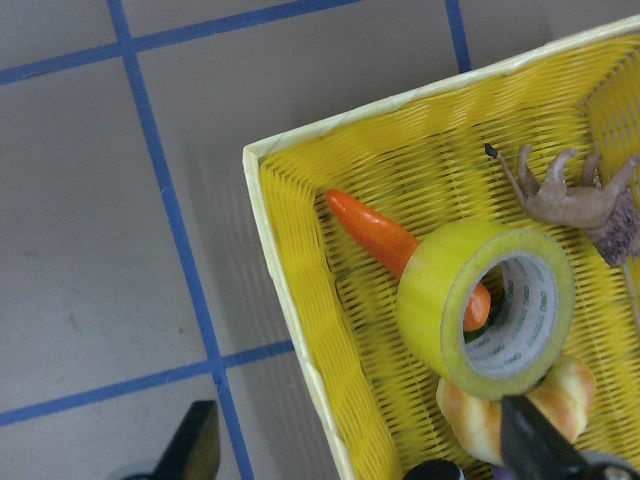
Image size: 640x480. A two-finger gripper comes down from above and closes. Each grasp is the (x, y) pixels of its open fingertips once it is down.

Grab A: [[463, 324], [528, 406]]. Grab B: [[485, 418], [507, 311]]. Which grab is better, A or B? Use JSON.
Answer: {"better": "B", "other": "finger_hits_object"}

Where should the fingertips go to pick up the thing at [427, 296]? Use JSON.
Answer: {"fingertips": [[416, 384], [476, 322]]}

